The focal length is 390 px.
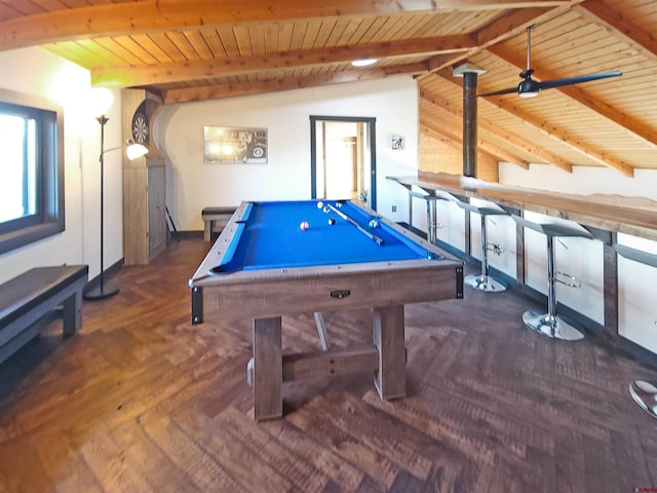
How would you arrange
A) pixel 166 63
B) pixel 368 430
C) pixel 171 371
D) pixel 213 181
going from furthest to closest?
pixel 213 181 → pixel 166 63 → pixel 171 371 → pixel 368 430

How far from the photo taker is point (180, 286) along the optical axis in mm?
3965

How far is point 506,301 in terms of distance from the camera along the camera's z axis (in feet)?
11.3

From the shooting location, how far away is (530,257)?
352 centimetres

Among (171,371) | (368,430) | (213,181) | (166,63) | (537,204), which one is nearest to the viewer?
(368,430)

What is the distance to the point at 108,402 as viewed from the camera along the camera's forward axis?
201 cm

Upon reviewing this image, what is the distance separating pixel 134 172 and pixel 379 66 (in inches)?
155

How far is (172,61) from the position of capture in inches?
161

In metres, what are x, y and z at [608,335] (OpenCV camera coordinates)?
(1.86, 0.59, 2.62)

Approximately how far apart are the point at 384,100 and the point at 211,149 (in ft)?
9.77

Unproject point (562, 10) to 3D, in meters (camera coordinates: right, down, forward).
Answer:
(2.03, -2.04, 3.41)

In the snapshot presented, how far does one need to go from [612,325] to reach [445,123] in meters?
7.43

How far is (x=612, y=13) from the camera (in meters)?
3.48

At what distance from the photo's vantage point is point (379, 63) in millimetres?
5941

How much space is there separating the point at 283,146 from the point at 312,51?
2094 millimetres

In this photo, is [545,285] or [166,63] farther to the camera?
[166,63]

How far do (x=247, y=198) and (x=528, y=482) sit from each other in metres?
5.67

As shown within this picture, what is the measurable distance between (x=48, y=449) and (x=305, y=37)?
3950mm

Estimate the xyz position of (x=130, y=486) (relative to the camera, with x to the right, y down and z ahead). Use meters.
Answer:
(-0.74, 0.90, 1.48)

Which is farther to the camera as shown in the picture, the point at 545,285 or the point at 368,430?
the point at 545,285

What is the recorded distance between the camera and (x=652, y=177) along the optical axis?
6789 millimetres

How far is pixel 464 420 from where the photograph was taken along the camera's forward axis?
1.84m

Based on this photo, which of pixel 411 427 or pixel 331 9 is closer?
pixel 411 427
